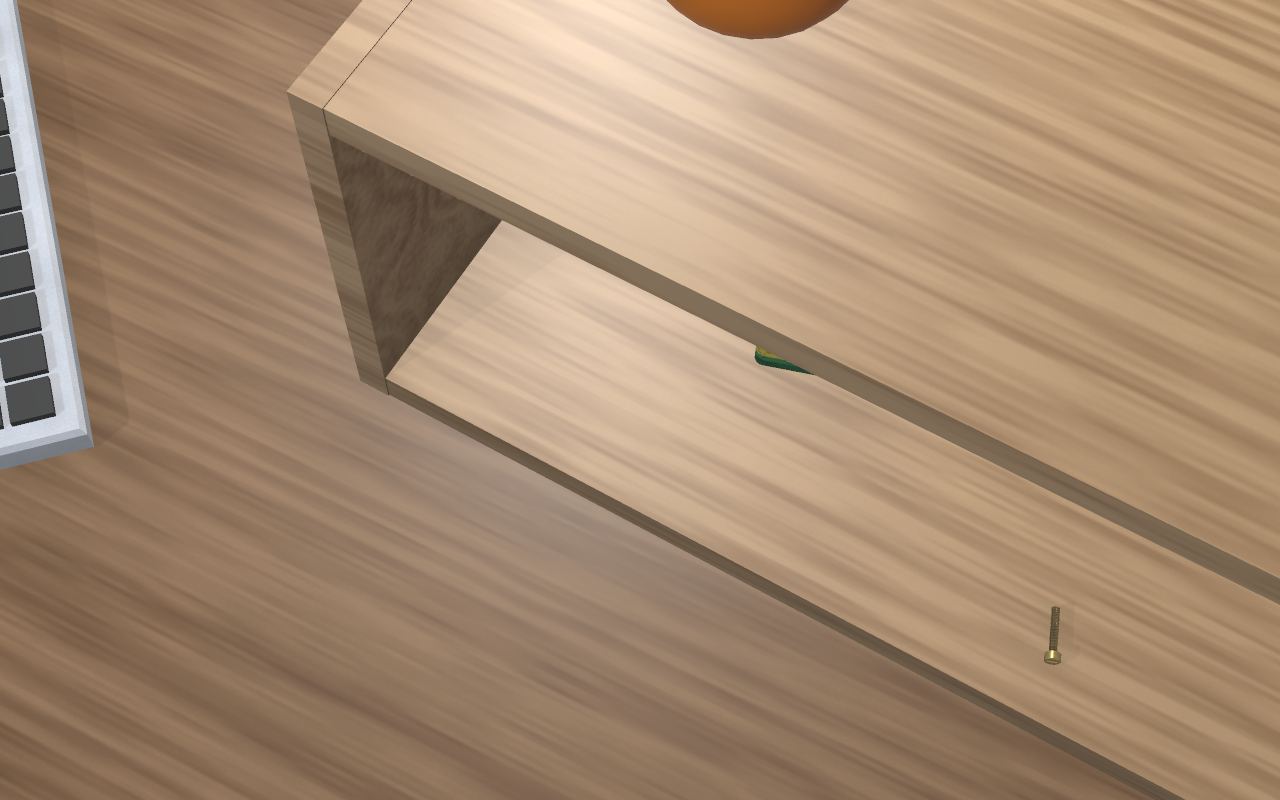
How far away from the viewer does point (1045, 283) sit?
530 mm

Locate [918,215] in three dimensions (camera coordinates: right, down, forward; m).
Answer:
(0.080, -0.053, 0.541)

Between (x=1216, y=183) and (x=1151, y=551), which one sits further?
(x=1151, y=551)

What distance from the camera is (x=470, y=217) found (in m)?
0.70

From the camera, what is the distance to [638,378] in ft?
2.30

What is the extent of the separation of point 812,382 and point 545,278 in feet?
0.36

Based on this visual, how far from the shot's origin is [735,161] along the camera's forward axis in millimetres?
550

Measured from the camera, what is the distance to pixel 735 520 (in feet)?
2.21

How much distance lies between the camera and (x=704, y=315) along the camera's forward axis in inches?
21.12

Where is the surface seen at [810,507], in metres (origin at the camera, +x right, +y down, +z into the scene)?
(0.061, 0.039, 0.677)

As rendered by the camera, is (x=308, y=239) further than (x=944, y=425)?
Yes

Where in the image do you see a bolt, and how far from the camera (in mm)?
(1053, 642), 649 mm

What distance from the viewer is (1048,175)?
1.798 ft

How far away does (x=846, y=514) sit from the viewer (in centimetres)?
67.6

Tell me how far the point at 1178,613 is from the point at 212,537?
346mm

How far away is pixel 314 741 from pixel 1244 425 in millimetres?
328

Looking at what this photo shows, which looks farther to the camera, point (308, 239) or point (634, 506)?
point (308, 239)

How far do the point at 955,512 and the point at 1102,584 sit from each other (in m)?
0.06
